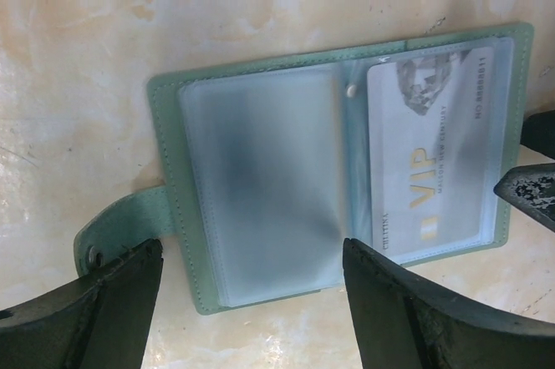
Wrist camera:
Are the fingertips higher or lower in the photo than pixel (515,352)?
Higher
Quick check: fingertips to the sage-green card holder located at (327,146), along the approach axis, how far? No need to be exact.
Approx. 3 cm
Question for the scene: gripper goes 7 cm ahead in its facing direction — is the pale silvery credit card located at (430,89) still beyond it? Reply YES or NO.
NO
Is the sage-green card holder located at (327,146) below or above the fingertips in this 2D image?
Above
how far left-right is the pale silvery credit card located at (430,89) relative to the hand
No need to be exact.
Right 7 cm
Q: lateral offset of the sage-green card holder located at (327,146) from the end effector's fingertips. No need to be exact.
Right 3 cm
